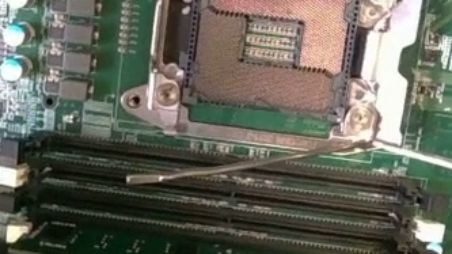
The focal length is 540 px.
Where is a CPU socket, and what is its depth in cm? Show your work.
Location: (266, 33)
Edges: (189, 31), (351, 49)
Size in the image = √((351 - 189)² + (49 - 31)²) = 163 px
Physical size ≈ 5.9 cm
Depth = focal length · physical size / size in the image = 540 · 5.9 / 163 = 19.5 cm
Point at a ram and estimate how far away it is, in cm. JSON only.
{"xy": [168, 242], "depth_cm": 19.7}
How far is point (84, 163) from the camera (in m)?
0.20
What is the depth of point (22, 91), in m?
0.20
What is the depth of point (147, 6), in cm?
19.7
